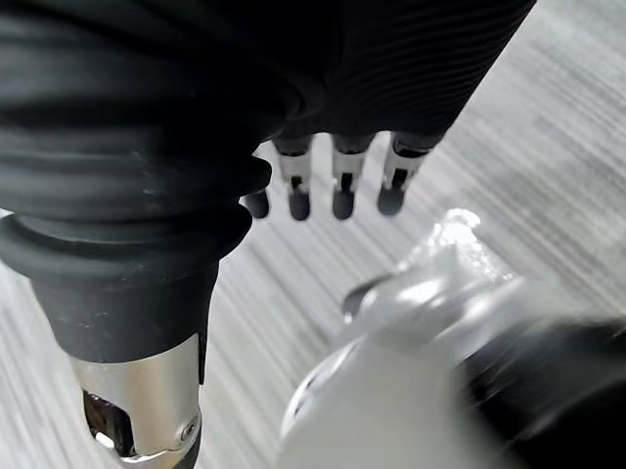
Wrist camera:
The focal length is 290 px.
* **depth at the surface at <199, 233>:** 62 mm
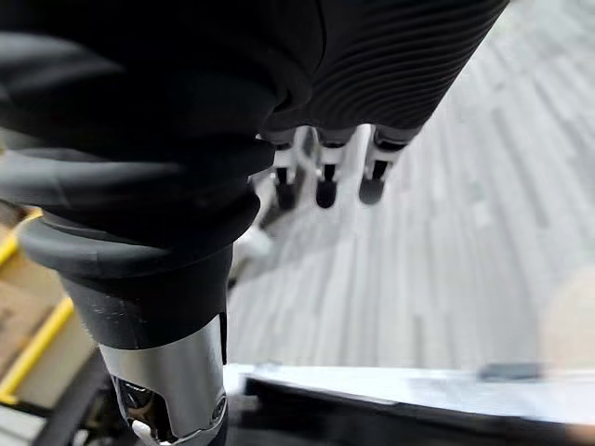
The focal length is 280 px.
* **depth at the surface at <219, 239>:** 67 mm
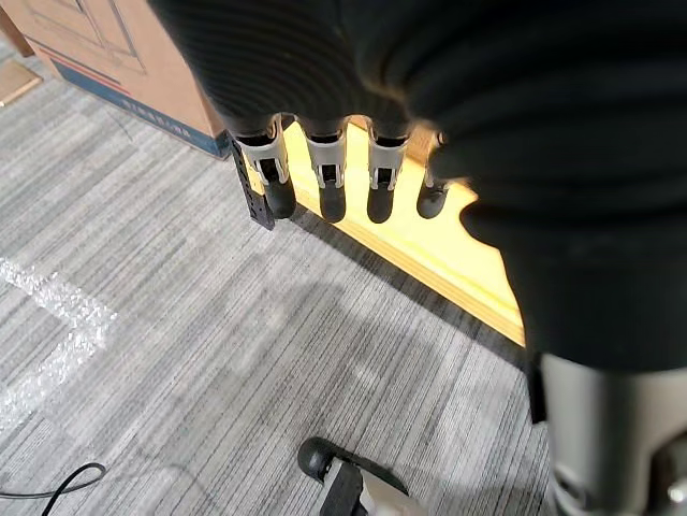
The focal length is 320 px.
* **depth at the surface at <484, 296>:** 433 mm
